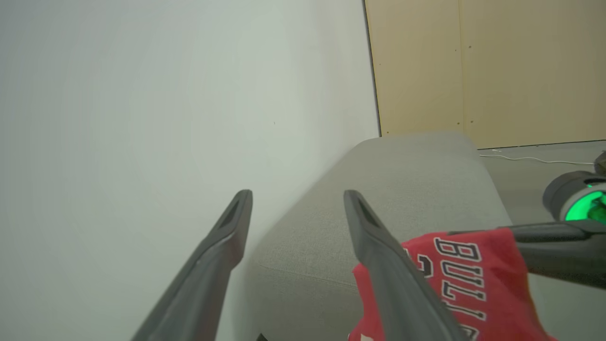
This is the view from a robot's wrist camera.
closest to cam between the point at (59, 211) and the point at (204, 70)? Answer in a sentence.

The point at (59, 211) is closer to the camera.

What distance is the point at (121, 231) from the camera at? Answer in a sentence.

I'd estimate 0.373 metres.

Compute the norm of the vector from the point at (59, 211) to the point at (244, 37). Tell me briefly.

Looks like 0.517 metres.

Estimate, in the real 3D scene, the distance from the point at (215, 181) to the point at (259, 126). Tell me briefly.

approx 0.203 metres

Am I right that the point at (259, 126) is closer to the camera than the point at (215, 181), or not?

no

